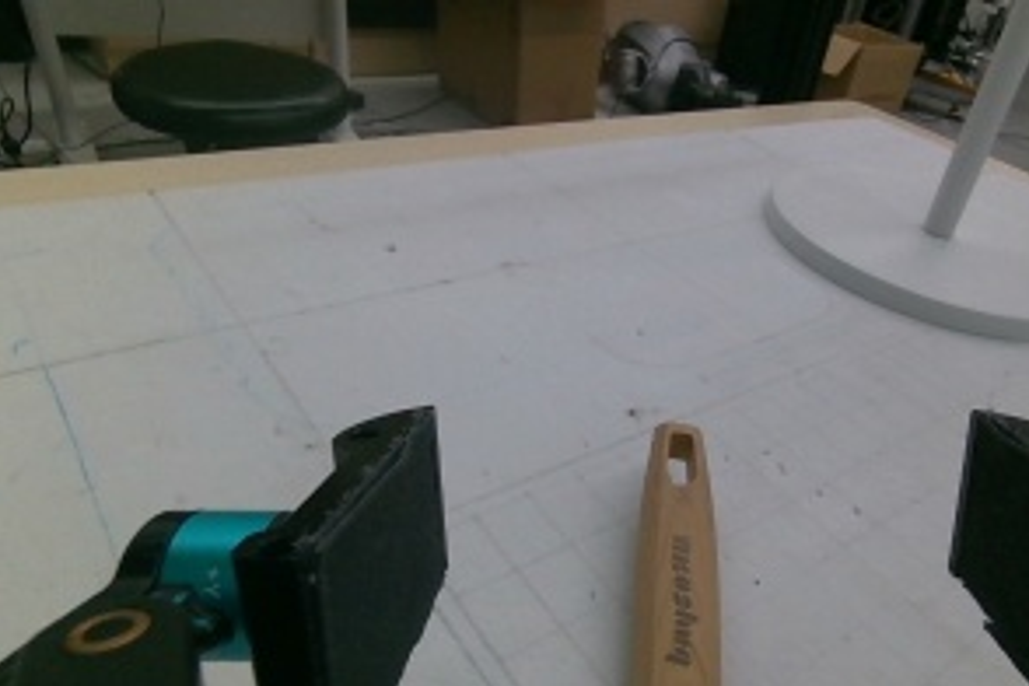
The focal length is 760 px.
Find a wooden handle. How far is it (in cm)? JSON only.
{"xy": [677, 610], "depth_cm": 19.5}
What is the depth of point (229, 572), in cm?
7.3
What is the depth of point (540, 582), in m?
0.223
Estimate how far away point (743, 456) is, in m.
0.283
